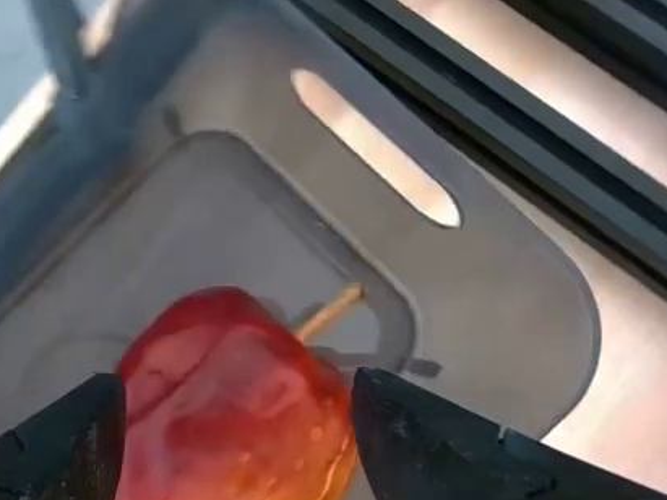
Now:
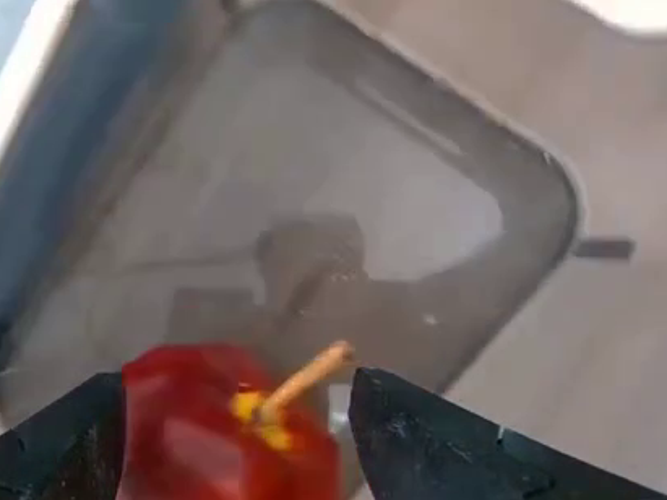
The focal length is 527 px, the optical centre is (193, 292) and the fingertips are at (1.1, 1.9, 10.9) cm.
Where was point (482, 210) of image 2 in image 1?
[359, 321]
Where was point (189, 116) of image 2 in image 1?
[130, 208]
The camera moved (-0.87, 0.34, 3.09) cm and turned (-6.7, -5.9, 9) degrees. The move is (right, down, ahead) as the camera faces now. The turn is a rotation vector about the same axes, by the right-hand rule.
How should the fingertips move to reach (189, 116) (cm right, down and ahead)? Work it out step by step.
In image 1: (130, 208)
Lens distortion: small
With the camera's turn undone = (130, 208) rotated by (6.7, 5.9, -9) degrees = (166, 151)
Parallax in y = 151 - 116 = 35 px
Pixels from centre = 151 - 292 = -141 px
Depth = (focal length · move down - pixels from centre · move ahead) / parallax = (527 · 0.34 - (-141) · 3.09) / 35 = (179.18 - (-435.69)) / 35 = 614.87 / 35 = 17.6 cm
Right of the camera = (x - centre x) · depth / focal length = (189 - 193) · 17.6 / 527 = -0.1 cm
Down from the camera = (y - centre y) · depth / focal length = (116 - 292) · 17.6 / 527 = -5.9 cm
Offset = (right, down, depth) - fingertips = (-0.1, -5.9, 17.6) - (1.1, 1.9, 10.9) = (-1.2, -7.8, 6.7) cm
Between the fingers? no
